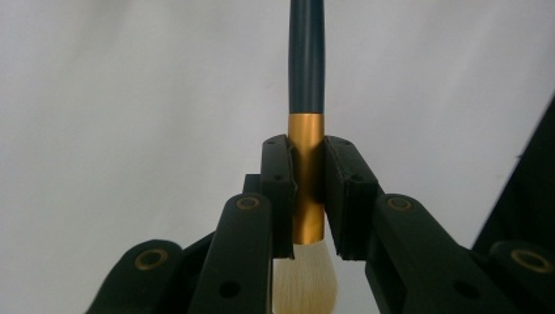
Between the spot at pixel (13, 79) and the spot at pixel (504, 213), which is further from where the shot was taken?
The spot at pixel (504, 213).
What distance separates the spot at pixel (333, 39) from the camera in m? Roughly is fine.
0.19 m.
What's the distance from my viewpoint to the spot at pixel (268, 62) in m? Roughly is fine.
0.19 m.
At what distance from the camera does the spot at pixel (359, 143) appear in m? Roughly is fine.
0.20 m.
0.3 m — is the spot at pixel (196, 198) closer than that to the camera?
Yes.
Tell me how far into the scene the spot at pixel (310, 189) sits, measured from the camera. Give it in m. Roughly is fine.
0.09 m.
